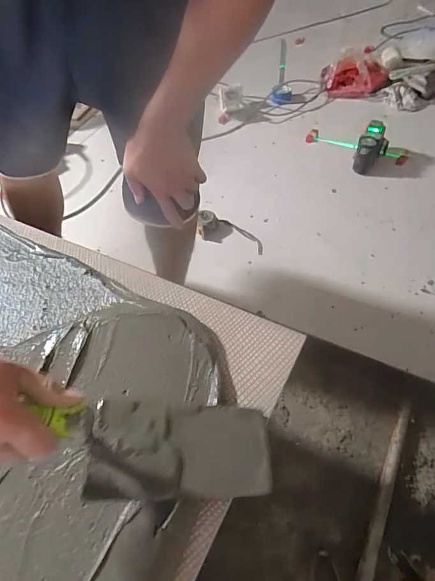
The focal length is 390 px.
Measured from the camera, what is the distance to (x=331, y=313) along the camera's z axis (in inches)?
35.00

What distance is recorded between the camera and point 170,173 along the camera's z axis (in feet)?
1.76

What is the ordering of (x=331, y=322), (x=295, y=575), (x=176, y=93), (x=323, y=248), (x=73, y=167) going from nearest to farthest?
(x=176, y=93) → (x=295, y=575) → (x=331, y=322) → (x=323, y=248) → (x=73, y=167)

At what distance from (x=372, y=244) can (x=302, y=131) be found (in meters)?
0.55

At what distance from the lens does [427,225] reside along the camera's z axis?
40.75 inches

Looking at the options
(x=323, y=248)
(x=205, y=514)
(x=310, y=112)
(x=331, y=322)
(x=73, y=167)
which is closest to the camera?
(x=205, y=514)

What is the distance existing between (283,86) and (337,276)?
0.90 m

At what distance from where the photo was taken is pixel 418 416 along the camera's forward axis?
2.680 ft

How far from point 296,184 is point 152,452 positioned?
993 mm

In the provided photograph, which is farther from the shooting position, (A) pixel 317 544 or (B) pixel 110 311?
(A) pixel 317 544

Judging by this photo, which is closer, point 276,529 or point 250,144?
point 276,529

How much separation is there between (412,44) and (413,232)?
1074mm

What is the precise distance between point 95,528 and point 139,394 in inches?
5.37

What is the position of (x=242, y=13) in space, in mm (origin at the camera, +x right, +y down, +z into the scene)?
(27, -294, 410)

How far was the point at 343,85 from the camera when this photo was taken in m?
1.45

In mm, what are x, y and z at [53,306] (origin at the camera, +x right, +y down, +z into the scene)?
(-230, 22, 542)

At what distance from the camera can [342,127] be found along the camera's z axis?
1.43 meters

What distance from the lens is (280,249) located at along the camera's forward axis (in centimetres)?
102.7

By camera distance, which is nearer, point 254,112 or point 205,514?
point 205,514

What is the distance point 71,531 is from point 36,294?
320mm

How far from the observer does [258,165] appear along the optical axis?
1251mm

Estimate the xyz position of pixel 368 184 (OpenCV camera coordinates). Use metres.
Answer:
(0.450, -0.314, 1.146)

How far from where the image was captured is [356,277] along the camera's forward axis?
3.120 feet
